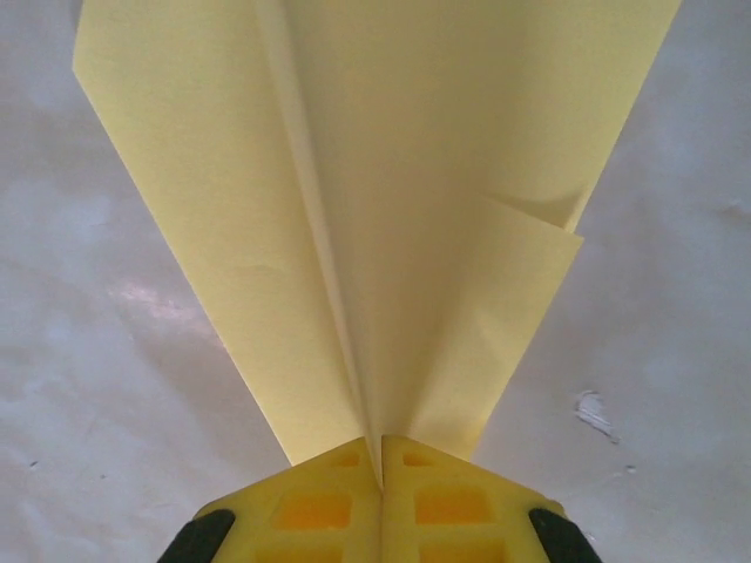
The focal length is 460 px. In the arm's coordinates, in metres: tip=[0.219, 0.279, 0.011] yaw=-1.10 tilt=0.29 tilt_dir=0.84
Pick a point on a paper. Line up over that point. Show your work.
Paper: pixel (364, 175)
Spot straight below the gripper: (380, 450)
Offset right in the picture ≈ -0.003 m
Offset up in the picture ≈ 0.056 m
Picture right, in the arm's axes = (cos(yaw), sin(yaw)) = (cos(-1.10), sin(-1.10)) = (0.454, -0.891)
Picture up, in the arm's axes = (-sin(yaw), cos(yaw)) = (0.891, 0.454)
Move = offset right · picture right + offset up · picture up = -0.003 · (0.454, -0.891) + 0.056 · (0.891, 0.454) = (0.049, 0.028) m
Target = tip + move = (0.219, 0.279) + (0.049, 0.028) = (0.268, 0.307) m
Distance to move = √(0.049² + 0.028²) = 0.056 m
Already lined up (within 0.02 m)? 0.056 ≥ 0.02, so no
